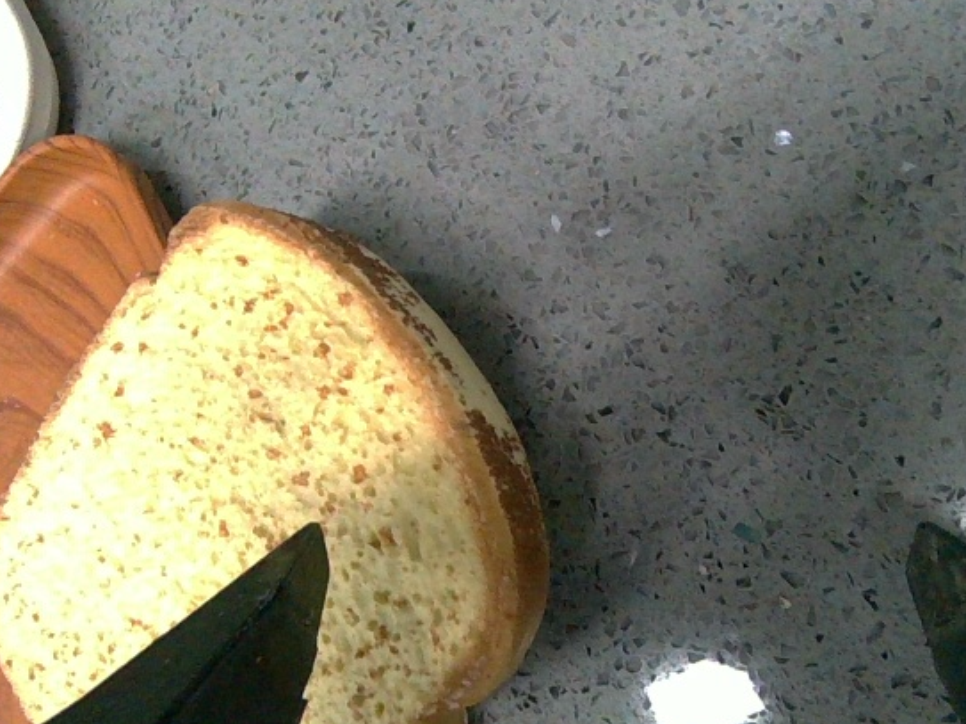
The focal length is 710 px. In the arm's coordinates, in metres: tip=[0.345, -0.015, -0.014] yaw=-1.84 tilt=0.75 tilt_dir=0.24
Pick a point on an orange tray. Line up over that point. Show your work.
Orange tray: pixel (72, 223)
Going straight down, the gripper lands at: (660, 522)
Error right in the picture ≈ -0.160 m
Error up in the picture ≈ 0.073 m
Picture right, in the arm's axes = (cos(yaw), sin(yaw)) = (cos(-1.84), sin(-1.84)) = (-0.266, -0.964)
Picture up, in the arm's axes = (-sin(yaw), cos(yaw)) = (0.964, -0.266)
Move = error right * picture right + error up * picture up = -0.160 * (-0.266, -0.964) + 0.073 * (0.964, -0.266) = (0.113, 0.135) m
Goal = tip + move = (0.345, -0.015) + (0.113, 0.135) = (0.458, 0.120) m
Distance to move = sqrt(0.113^2 + 0.135^2) = 0.176 m
Lined up already (within 0.02 m)? 0.176 >= 0.02, so no
